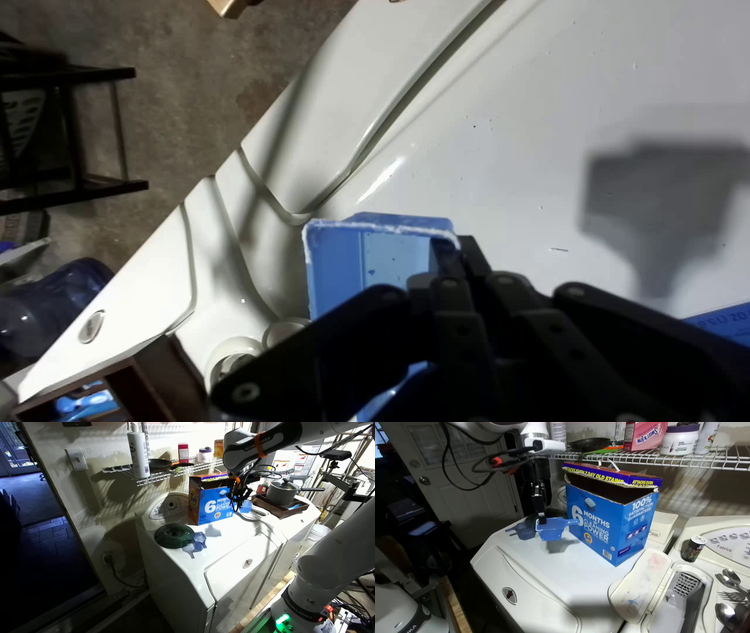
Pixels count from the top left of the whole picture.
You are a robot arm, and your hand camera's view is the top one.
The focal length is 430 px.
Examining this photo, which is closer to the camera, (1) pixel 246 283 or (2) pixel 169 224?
(1) pixel 246 283

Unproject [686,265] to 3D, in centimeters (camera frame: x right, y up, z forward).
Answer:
(23.1, -3.8, 32.2)

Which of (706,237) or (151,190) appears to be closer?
(706,237)

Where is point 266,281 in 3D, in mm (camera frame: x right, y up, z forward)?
(-121, -73, 464)

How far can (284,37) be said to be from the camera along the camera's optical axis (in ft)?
3.884

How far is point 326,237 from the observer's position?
6.54 inches

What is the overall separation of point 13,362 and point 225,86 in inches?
50.74

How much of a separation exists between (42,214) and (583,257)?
202.4 cm

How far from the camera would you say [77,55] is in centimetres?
139.5

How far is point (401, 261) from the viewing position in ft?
0.583

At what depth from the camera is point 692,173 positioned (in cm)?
30.4

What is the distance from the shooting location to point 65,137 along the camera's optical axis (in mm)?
1422

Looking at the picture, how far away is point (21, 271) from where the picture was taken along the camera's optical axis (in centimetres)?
178.9

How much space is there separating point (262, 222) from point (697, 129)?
1.265 feet

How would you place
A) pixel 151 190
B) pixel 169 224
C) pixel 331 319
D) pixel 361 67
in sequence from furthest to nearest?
pixel 151 190 > pixel 169 224 > pixel 361 67 > pixel 331 319

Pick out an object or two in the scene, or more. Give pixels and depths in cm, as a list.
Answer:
- scoop [335,263]: 16.8 cm

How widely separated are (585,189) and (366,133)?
0.186 meters

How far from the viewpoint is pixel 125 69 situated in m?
1.347
